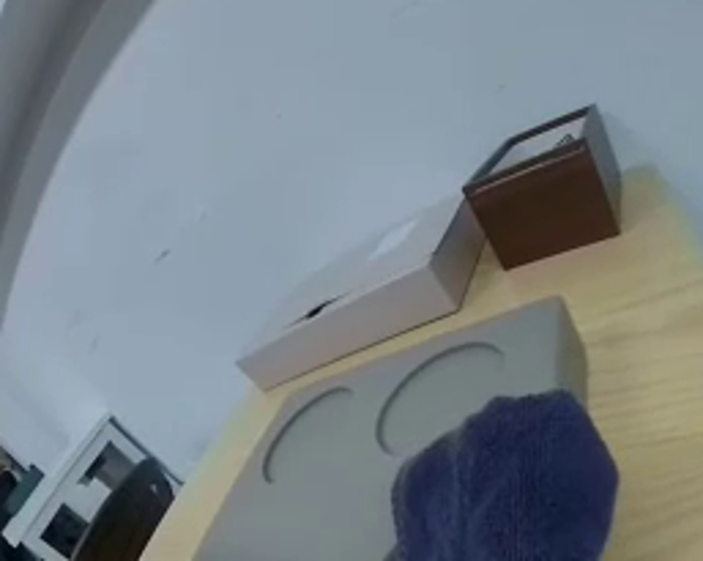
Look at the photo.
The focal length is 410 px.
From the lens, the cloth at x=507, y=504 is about 8.5 cm away.
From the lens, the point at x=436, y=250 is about 41.2 cm away.
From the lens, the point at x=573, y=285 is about 31.3 cm away.
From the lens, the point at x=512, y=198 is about 37.5 cm away.
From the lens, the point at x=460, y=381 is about 20.9 cm away.
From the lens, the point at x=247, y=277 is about 88.8 cm away.
